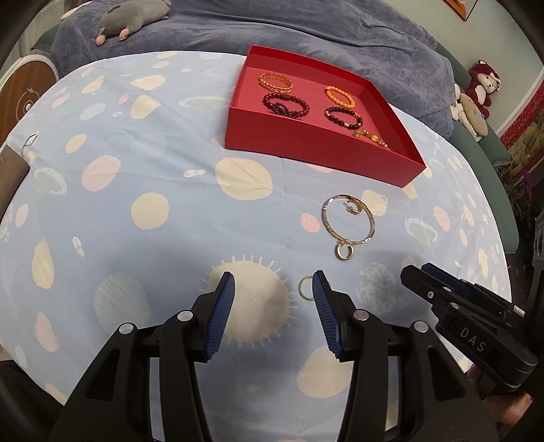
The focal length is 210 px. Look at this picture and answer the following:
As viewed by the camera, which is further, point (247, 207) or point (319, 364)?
point (247, 207)

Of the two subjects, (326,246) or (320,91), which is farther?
(320,91)

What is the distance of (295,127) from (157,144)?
138 millimetres

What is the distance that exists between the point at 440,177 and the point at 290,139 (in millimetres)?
343

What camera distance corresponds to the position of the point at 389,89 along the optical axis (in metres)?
0.72

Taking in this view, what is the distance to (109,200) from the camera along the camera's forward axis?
143 millimetres

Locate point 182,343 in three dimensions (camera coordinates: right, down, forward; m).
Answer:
(-0.032, 0.044, 0.060)

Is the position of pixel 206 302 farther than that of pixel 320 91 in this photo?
No

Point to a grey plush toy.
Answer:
(133, 20)

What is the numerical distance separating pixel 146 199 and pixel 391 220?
25.2 centimetres

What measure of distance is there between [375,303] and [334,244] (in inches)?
2.66

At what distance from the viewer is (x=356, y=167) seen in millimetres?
218

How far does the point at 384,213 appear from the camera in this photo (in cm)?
21.5

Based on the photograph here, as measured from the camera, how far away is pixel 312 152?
0.665ft

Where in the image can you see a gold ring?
[306, 288]

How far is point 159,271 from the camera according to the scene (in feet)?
0.43

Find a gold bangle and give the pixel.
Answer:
(368, 238)

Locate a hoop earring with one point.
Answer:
(355, 208)

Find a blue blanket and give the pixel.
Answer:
(306, 30)

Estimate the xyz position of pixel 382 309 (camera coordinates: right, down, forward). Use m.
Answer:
(0.101, 0.082, 0.161)

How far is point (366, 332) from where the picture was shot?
6.5 cm

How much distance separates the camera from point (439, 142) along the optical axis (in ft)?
1.37

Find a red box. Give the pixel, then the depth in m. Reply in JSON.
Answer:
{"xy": [316, 149], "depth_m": 0.199}
